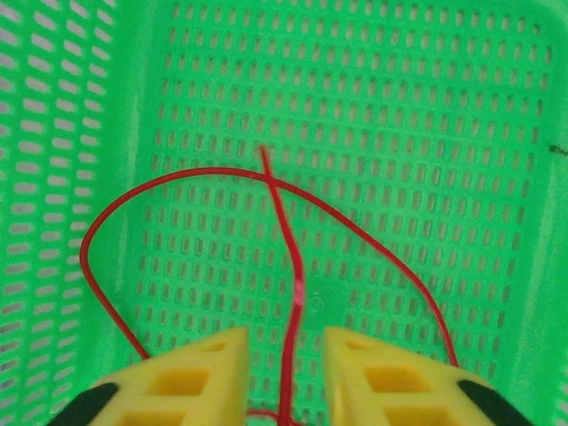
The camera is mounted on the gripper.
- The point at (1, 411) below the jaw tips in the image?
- Yes
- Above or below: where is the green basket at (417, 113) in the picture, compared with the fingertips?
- Above
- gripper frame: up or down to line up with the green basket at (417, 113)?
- Up
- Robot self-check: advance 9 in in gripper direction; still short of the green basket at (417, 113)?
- No
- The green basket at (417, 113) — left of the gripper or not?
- No
